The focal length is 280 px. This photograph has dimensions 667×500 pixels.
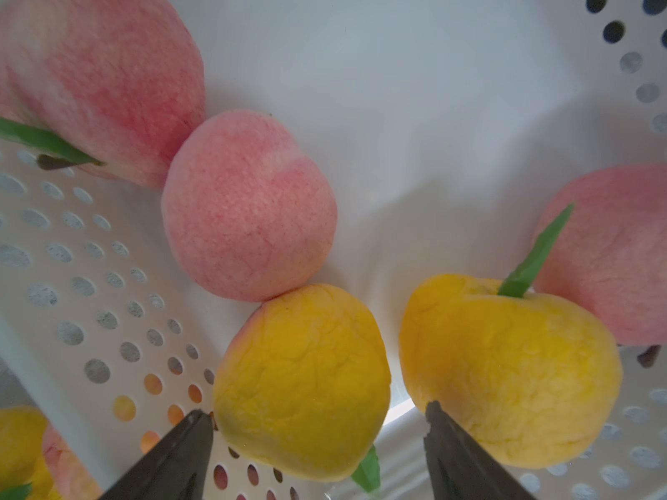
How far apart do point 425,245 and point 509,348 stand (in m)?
0.064

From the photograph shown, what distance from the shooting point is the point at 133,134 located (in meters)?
0.092

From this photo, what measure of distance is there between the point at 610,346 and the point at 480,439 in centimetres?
5.0

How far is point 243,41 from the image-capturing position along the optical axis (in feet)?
0.450

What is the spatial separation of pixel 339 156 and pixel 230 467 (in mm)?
141

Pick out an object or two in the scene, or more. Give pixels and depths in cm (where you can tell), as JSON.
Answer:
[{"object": "yellow peach", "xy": [302, 381]}, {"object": "basket", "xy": [59, 260], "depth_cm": 10.1}]

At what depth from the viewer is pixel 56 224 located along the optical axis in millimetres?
106

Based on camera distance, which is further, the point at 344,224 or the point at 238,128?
the point at 344,224

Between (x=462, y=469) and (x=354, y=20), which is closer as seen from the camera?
(x=462, y=469)

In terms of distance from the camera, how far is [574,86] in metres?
0.142

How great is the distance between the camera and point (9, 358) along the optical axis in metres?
0.073

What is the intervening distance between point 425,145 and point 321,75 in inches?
2.37

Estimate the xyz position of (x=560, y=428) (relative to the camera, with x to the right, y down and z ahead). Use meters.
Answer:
(0.069, 0.051, 0.087)

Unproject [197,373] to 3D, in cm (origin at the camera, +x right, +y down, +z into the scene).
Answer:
(-6.5, 5.6, 12.9)

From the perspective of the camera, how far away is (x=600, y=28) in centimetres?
13.8

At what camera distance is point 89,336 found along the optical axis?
95mm

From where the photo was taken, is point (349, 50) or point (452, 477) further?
point (349, 50)

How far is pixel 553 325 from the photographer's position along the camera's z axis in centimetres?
9.2
